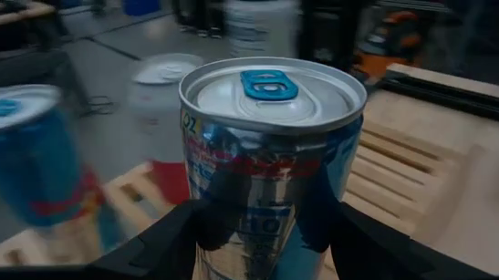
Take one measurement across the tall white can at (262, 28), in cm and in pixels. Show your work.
Actual size ≈ 5.7 cm
Opposite edges: (226, 28), (297, 28)
Apparent size = 297 − 226 = 71 px
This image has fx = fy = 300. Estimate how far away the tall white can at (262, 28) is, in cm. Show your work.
Depth = focal length × actual size / apparent size = 300 × 5.7 / 71 = 24.1 cm
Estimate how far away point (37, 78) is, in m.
2.299
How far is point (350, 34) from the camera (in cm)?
277.8
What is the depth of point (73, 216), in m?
0.184
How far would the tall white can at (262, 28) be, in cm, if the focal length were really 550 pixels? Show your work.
Depth = focal length × actual size / apparent size = 550 × 5.7 / 71 = 44.2 cm
